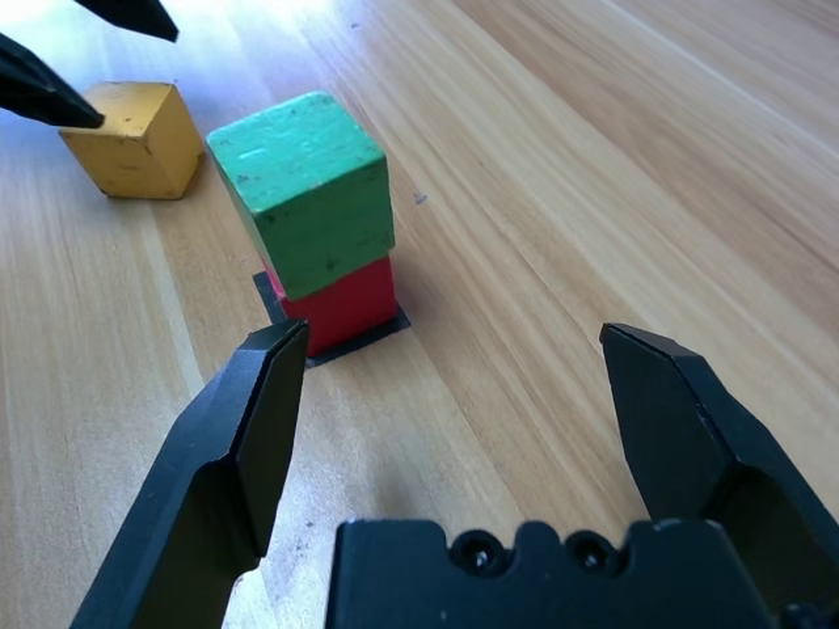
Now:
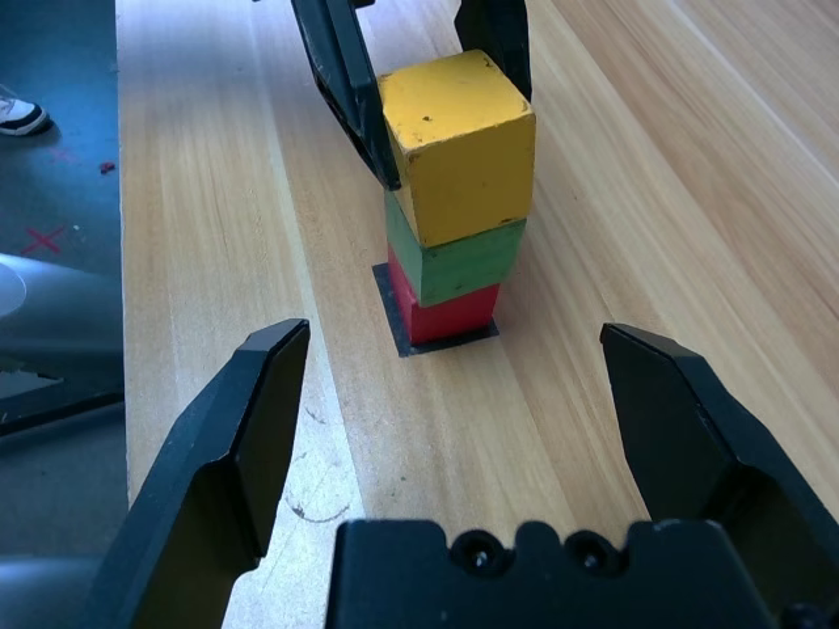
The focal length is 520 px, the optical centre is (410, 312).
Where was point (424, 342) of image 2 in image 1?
[320, 351]
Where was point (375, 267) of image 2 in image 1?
[256, 277]
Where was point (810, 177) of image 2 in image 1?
[729, 101]
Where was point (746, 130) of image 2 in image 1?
[652, 67]
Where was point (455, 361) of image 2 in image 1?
[362, 366]
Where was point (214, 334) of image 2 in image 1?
[61, 389]
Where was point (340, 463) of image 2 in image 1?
hidden
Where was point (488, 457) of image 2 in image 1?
[415, 476]
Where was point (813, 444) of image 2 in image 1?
[803, 383]
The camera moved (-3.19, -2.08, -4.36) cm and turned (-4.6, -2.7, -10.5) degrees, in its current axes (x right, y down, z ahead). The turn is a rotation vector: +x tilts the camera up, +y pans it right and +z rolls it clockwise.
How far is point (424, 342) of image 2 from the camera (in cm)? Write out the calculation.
Match in image 1: (320, 351)
Lens distortion: small
Corrected for the turn = (320, 351) rotated by (4.6, 2.7, 10.5) degrees = (343, 295)
Disparity in x = 343 - 424 = -81 px
Pixels from centre = 343 - 410 = -67 px
Depth = (focal length * move right - pixels from centre * move ahead) / disparity = (520 * (-3.19) - (-67) * (-4.36)) / (-81) = (-1658.8 - 292.12) / (-81) = -1950.92 / (-81) = 24.1 cm
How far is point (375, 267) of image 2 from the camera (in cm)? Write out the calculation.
Match in image 1: (256, 277)
Lens distortion: small
Corrected for the turn = (256, 277) rotated by (4.6, 2.7, 10.5) degrees = (293, 210)
Disparity in x = 293 - 375 = -82 px
Pixels from centre = 293 - 410 = -117 px
Depth = (focal length * move right - pixels from centre * move ahead) / disparity = (520 * (-3.19) - (-117) * (-4.36)) / (-82) = (-1658.8 - 510.12) / (-82) = -2168.92 / (-82) = 26.5 cm
